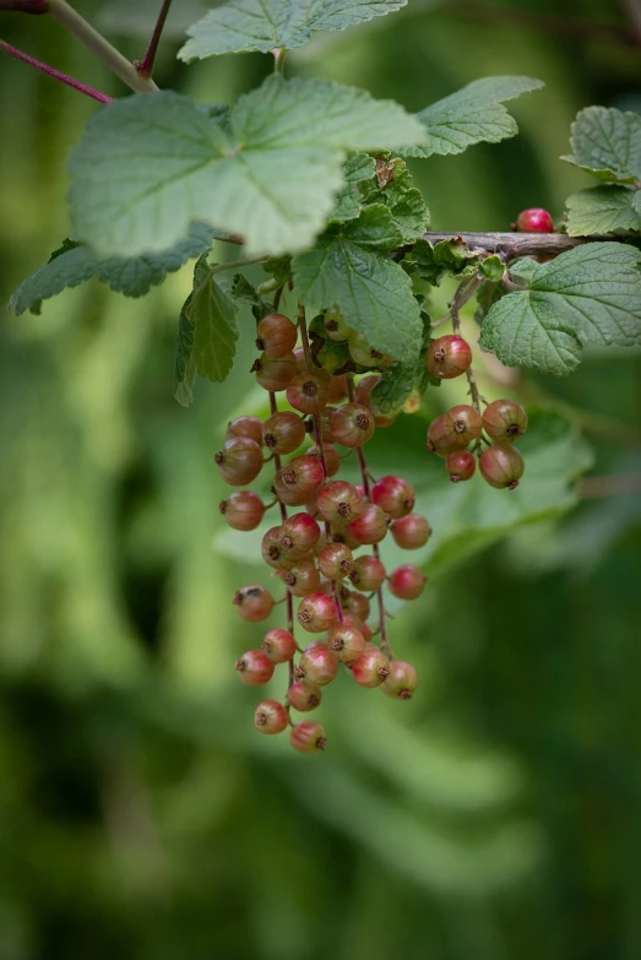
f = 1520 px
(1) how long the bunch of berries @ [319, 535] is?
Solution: Approx. 9.1 cm.
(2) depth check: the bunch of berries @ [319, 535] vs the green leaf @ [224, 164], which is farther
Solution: The bunch of berries.
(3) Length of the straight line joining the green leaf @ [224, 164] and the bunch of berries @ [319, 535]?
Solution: Approx. 8.3 cm.
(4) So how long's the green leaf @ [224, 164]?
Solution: Approx. 6.3 cm.
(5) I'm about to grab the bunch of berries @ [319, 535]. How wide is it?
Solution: Approx. 4.0 cm.
